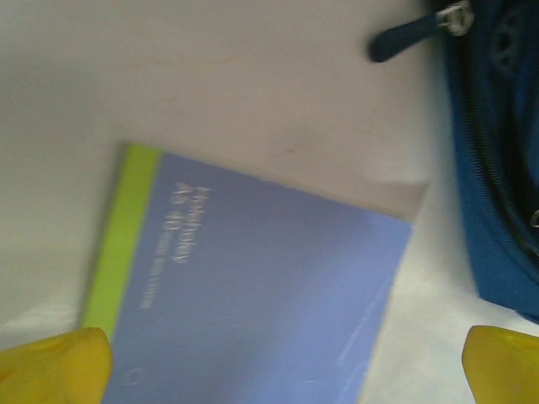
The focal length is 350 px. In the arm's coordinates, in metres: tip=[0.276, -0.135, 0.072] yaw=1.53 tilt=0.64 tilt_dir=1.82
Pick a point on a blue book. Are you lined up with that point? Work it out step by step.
Blue book: at (240, 290)
Going straight down, the gripper lands at: (206, 276)
Gap right in the image: about 0.013 m
Gap up in the image: about -0.010 m
Image right, in the arm's axes = (cos(yaw), sin(yaw)) = (cos(1.53), sin(1.53)) = (0.041, 0.999)
Image up, in the arm's axes = (-sin(yaw), cos(yaw)) = (-0.999, 0.041)
Move = gap right * image right + gap up * image up = 0.013 * (0.041, 0.999) + (-0.010) * (-0.999, 0.041) = (0.011, 0.013) m
Target = tip + move = (0.276, -0.135) + (0.011, 0.013) = (0.287, -0.122) m
Distance to move = sqrt(0.011^2 + 0.013^2) = 0.017 m
Lined up (within 0.02 m)? 0.017 < 0.02, so yes
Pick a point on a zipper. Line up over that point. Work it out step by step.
Zipper: at (455, 18)
Going straight down, the gripper lands at: (206, 276)
Gap right in the image: about 0.107 m
Gap up in the image: about 0.097 m
Image right, in the arm's axes = (cos(yaw), sin(yaw)) = (cos(1.53), sin(1.53)) = (0.041, 0.999)
Image up, in the arm's axes = (-sin(yaw), cos(yaw)) = (-0.999, 0.041)
Move = gap right * image right + gap up * image up = 0.107 * (0.041, 0.999) + 0.097 * (-0.999, 0.041) = (-0.093, 0.111) m
Target = tip + move = (0.276, -0.135) + (-0.093, 0.111) = (0.183, -0.024) m
Distance to move = sqrt((-0.093)^2 + 0.111^2) = 0.145 m
Lined up to begin with (within 0.02 m)? 0.145 >= 0.02, so no
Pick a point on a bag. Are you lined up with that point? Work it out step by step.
Bag: at (505, 45)
Going straight down, the gripper lands at: (206, 276)
Gap right in the image: about 0.127 m
Gap up in the image: about 0.087 m
Image right, in the arm's axes = (cos(yaw), sin(yaw)) = (cos(1.53), sin(1.53)) = (0.041, 0.999)
Image up, in the arm's axes = (-sin(yaw), cos(yaw)) = (-0.999, 0.041)
Move = gap right * image right + gap up * image up = 0.127 * (0.041, 0.999) + 0.087 * (-0.999, 0.041) = (-0.082, 0.130) m
Target = tip + move = (0.276, -0.135) + (-0.082, 0.130) = (0.194, -0.005) m
Distance to move = sqrt((-0.082)^2 + 0.130^2) = 0.154 m
Lined up (within 0.02 m)? 0.154 >= 0.02, so no
